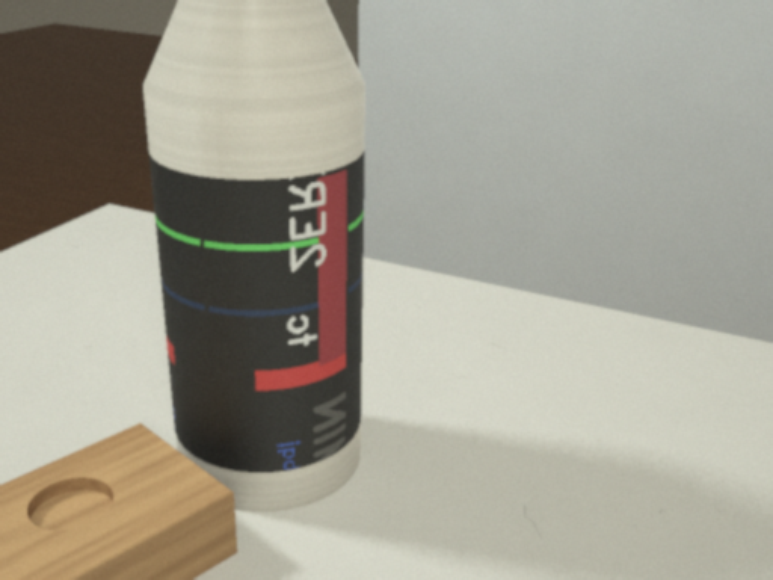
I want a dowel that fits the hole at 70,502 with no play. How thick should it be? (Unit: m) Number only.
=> 0.023
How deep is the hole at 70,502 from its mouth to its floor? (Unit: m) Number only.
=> 0.004
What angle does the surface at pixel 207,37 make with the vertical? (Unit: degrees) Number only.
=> 26
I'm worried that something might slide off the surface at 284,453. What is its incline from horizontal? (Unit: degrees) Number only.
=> 90
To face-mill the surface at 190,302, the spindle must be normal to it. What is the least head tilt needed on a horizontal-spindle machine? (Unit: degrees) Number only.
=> 0
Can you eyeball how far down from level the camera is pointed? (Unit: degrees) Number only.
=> 25
